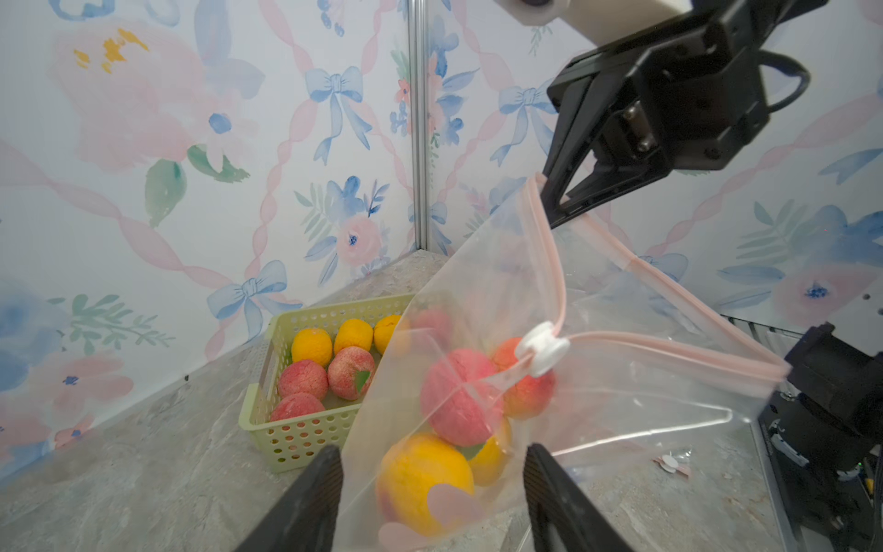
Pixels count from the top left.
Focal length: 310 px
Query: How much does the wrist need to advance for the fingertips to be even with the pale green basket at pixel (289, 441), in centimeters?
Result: 16.1
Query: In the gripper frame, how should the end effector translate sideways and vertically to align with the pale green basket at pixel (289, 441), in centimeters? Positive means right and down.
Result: [-15.5, 20.6]
